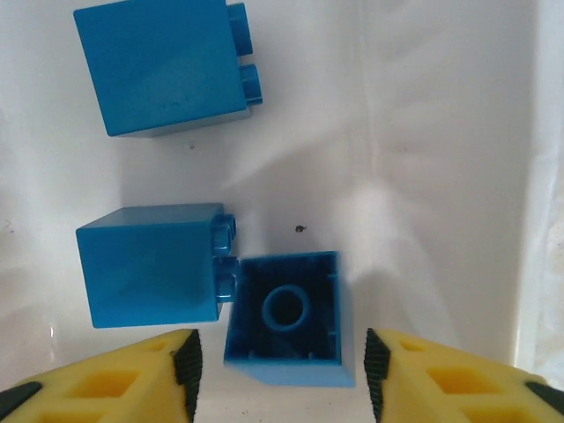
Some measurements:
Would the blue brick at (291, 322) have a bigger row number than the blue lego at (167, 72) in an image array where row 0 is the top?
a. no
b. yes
b
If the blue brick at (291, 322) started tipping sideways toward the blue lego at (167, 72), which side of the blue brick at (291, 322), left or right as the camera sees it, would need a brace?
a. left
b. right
a
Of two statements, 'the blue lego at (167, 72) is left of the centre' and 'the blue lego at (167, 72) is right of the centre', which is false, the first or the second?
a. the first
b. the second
b
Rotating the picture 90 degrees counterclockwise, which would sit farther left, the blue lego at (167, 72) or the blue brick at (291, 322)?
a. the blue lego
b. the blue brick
a
